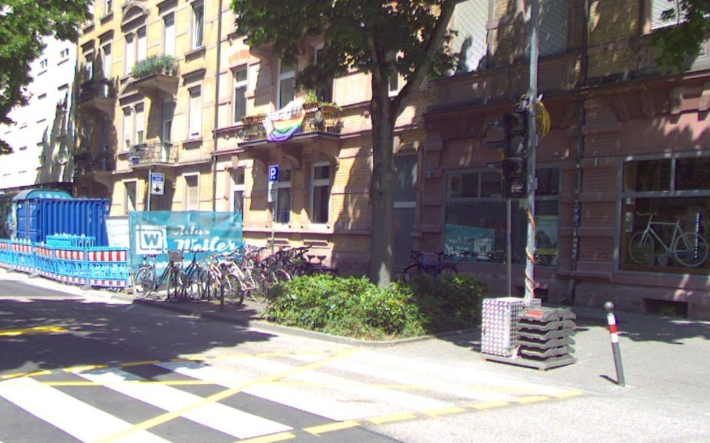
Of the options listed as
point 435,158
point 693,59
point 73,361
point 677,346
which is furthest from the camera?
point 435,158

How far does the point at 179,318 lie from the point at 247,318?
1.51 m

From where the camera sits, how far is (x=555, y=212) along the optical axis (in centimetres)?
1581

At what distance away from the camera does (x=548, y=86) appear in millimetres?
16900

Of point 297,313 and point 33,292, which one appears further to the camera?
point 33,292

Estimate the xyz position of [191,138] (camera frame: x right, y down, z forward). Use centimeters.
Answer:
(-628, -309, 2640)

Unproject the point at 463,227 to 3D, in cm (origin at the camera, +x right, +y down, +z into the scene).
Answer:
(251, 15, 1762)

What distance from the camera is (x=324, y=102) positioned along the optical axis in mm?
21014

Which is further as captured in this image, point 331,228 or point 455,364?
point 331,228

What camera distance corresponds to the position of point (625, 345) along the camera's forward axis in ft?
35.5

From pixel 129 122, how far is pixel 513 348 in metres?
24.8

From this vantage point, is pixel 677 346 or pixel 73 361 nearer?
pixel 73 361

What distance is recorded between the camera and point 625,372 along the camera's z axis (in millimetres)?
9054

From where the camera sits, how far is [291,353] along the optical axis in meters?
9.32

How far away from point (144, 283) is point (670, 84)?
10.9 metres

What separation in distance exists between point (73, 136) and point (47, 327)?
2717 cm

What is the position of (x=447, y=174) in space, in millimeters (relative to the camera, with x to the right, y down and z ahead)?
(2381, -1202, 19619)

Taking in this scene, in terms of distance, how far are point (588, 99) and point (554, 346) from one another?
21.7 feet

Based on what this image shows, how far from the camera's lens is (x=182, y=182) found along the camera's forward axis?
88.0 feet

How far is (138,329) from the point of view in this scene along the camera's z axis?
10.5 meters

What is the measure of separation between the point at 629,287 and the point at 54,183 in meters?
30.8

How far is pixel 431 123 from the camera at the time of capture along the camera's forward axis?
18.4 m

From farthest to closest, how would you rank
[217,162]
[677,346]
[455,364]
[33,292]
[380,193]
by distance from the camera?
[217,162] → [380,193] → [33,292] → [677,346] → [455,364]
